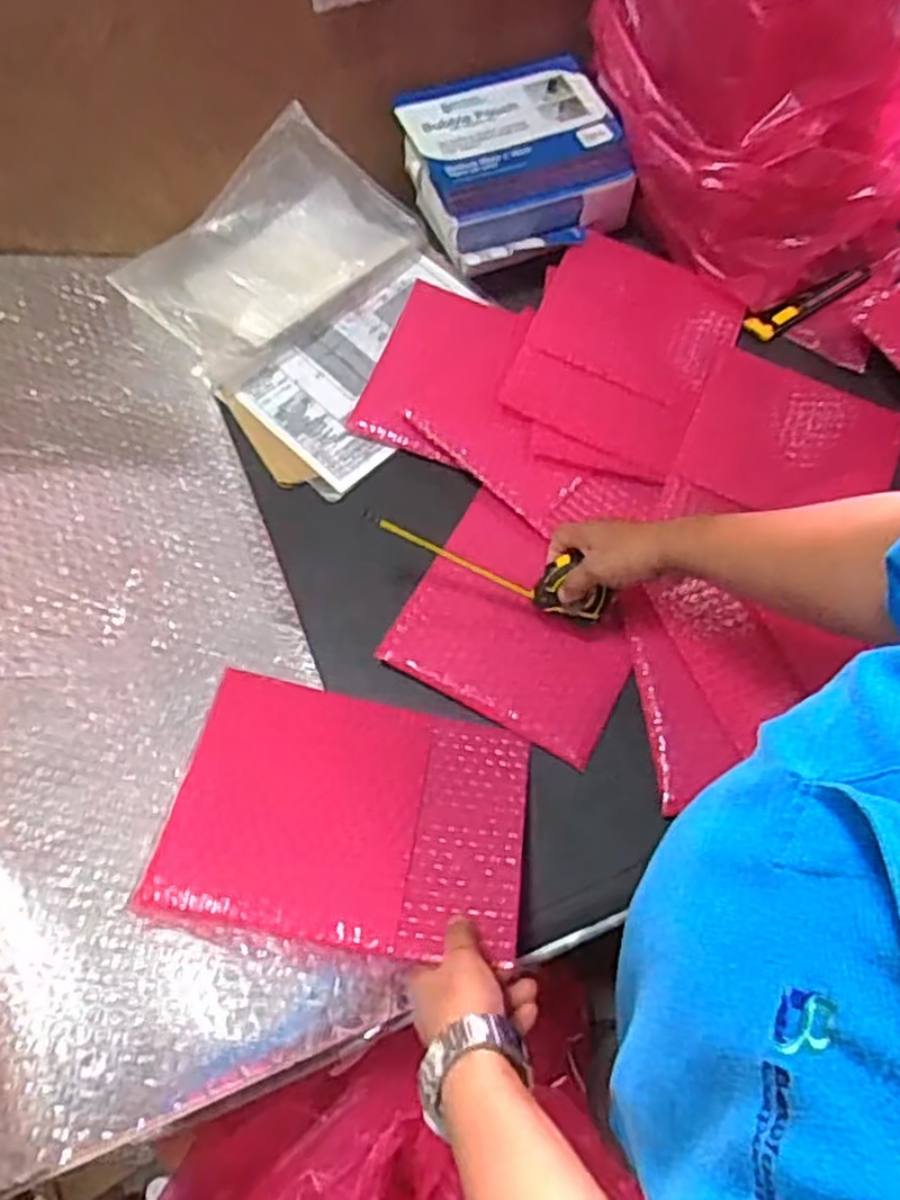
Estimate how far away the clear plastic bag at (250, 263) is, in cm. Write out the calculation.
Edges: (176, 338), (358, 166)
Physical size across the line of sight ≈ 26.1 cm
Size in pixels = √((358 - 176)² + (338 - 166)²) = 250 px
Focal length ≈ 820 px
Distance = focal length × physical size / size in pixels = 820 × 26.1 / 250 = 85.6 cm
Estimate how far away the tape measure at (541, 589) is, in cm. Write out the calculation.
Edges: (378, 517), (592, 623)
Physical size across the line of sight ≈ 19.9 cm
Size in pixels = √((592 - 378)² + (623 - 517)²) = 239 px
Distance = focal length × physical size / size in pixels = 820 × 19.9 / 239 = 68.3 cm
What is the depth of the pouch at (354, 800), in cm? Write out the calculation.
Edges: (170, 810), (522, 891)
Physical size across the line of sight ≈ 28.1 cm
Size in pixels = √((522 - 170)² + (891 - 810)²) = 361 px
Distance = focal length × physical size / size in pixels = 820 × 28.1 / 361 = 63.8 cm
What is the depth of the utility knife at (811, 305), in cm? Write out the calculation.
Edges: (742, 329), (871, 271)
Physical size across the line of sight ≈ 15.5 cm
Size in pixels = √((871 - 742)² + (329 - 271)²) = 141 px
Distance = focal length × physical size / size in pixels = 820 × 15.5 / 141 = 90.1 cm
